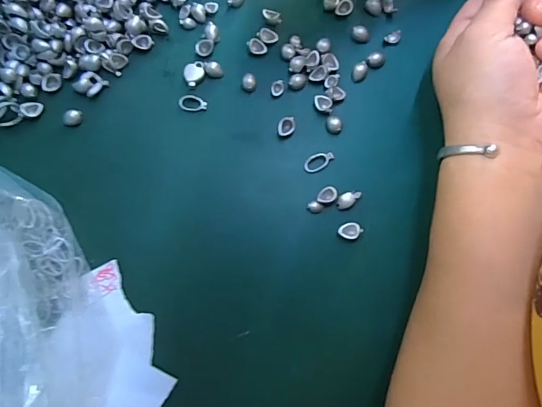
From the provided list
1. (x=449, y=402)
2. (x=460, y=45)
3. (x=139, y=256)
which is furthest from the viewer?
(x=139, y=256)

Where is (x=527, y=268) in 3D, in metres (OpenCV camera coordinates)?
(0.119, 0.030, 0.195)

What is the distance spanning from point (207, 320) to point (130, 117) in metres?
0.14

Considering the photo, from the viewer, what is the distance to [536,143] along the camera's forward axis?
21.1 centimetres

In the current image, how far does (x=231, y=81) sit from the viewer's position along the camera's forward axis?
26.1 cm

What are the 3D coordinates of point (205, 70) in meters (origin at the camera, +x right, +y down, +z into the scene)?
(-0.044, -0.089, 0.259)

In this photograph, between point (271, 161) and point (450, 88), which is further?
point (271, 161)

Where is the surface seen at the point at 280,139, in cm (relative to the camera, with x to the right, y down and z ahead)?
(0.5, -4.2, 26.0)

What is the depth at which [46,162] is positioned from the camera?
0.25 metres

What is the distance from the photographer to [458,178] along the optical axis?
0.21m

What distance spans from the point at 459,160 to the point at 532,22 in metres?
0.09

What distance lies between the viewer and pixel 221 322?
0.24m

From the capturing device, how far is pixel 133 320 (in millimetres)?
236

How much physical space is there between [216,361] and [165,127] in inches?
5.79

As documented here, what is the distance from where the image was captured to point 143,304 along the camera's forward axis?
24.0cm

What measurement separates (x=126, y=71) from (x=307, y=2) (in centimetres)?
13.6

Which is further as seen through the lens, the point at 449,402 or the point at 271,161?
the point at 271,161

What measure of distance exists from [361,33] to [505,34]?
8.9cm

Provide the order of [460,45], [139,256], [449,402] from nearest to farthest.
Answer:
[449,402] < [460,45] < [139,256]

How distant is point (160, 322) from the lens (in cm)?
23.9

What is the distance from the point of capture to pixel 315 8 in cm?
27.6

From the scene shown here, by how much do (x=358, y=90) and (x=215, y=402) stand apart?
0.21m

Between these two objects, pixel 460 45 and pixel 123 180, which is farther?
pixel 123 180
